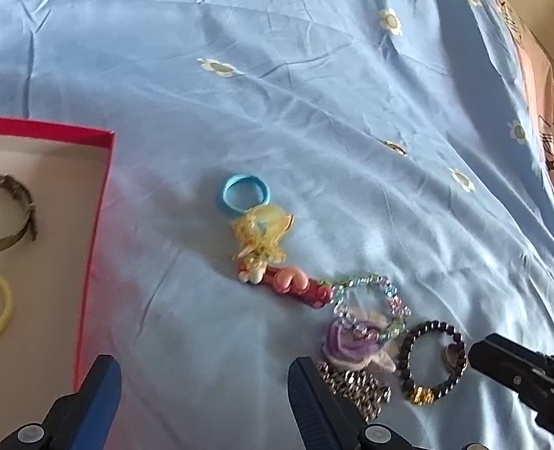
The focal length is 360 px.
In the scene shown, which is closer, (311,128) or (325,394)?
(325,394)

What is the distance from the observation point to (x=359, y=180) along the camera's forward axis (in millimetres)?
310

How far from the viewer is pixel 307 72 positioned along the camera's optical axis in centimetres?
43.1

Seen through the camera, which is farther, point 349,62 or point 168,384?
point 349,62

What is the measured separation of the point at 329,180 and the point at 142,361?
0.677 feet

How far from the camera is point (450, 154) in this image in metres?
0.508

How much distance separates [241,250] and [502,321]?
24.7cm

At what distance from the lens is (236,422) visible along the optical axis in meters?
0.151

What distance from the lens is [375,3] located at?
494 mm

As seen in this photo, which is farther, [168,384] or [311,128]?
[311,128]

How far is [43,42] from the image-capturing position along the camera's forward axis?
0.293 metres

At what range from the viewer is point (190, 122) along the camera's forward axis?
276mm

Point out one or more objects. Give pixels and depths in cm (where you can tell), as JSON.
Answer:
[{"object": "blue hair tie", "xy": [244, 194]}, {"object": "pink clip", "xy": [294, 285], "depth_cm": 21.4}, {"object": "yellow bow clip", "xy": [262, 234], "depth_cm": 21.1}, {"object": "red tray", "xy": [35, 296], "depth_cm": 15.0}]

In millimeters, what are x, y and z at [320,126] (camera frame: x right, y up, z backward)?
(45, 98, -352)

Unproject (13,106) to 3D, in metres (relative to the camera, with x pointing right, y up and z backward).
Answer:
(-0.214, 0.111, -0.238)

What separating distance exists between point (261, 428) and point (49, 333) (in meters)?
0.113

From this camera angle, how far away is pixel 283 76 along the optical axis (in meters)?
0.405

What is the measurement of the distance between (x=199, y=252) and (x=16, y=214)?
0.115 meters
